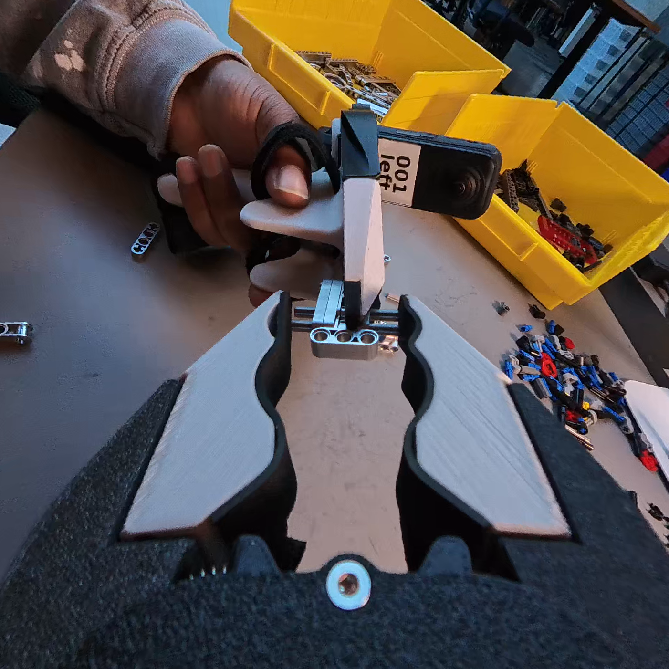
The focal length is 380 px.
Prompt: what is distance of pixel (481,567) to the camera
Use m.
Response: 0.065 meters.

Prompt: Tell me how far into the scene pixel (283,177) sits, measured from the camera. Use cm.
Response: 16.4 centimeters.

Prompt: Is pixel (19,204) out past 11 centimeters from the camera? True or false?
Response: True.

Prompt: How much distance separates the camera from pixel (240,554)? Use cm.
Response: 5.9 centimeters.

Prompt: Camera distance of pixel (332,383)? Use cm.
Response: 23.8 centimeters.

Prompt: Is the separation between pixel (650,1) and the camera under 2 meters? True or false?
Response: False.

